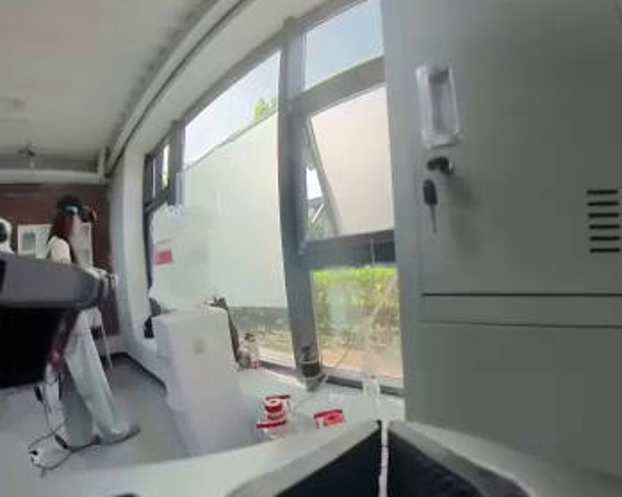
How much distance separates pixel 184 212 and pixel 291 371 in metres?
1.023

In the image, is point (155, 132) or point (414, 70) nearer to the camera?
point (414, 70)

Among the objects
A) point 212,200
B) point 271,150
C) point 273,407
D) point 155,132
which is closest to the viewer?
point 273,407

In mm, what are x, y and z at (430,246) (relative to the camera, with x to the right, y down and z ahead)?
(125, -4, 267)

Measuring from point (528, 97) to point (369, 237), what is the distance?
3.157 feet

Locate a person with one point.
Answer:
(84, 350)

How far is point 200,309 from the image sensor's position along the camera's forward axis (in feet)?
4.010

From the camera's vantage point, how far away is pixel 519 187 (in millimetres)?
204

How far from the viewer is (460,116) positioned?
0.245 m

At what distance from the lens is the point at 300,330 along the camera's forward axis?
142.9cm

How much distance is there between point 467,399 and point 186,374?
1148mm

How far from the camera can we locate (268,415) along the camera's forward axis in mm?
924

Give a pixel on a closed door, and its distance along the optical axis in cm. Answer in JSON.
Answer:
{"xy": [528, 136], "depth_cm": 19.8}

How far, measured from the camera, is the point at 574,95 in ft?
0.539

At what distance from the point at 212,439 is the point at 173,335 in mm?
505

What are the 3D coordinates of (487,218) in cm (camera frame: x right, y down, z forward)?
(16.9, -3.5, 22.5)

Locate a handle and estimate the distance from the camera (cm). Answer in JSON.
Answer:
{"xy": [437, 107], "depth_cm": 26.3}

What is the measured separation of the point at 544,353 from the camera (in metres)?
0.180

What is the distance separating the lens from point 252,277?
181.2cm

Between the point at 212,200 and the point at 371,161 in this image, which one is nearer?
the point at 371,161
